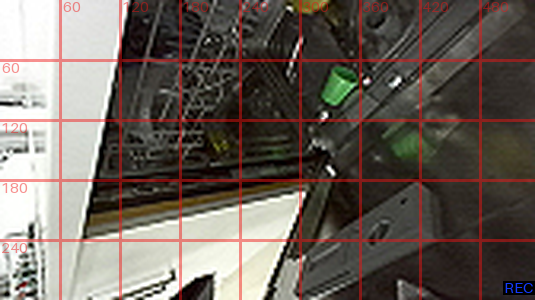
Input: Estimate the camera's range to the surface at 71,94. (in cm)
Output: 19.2
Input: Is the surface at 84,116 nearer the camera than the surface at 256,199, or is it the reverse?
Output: surface at 84,116
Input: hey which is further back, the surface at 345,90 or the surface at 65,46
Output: surface at 345,90
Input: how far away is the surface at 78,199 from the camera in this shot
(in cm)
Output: 30.0
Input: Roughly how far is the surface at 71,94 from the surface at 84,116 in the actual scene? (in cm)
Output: 2.5
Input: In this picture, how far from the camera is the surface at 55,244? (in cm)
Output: 36.4
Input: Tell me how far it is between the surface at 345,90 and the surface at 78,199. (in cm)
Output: 68.4
